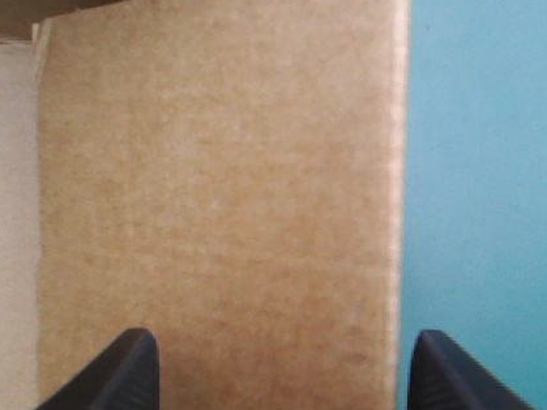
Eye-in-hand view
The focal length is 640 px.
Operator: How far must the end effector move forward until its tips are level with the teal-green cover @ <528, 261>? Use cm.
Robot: Roughly 9.3 cm ahead of the tips.
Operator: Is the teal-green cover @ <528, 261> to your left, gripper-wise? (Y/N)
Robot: N
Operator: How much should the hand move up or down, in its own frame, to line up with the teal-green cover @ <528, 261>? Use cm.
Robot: It's 2.0 cm down.
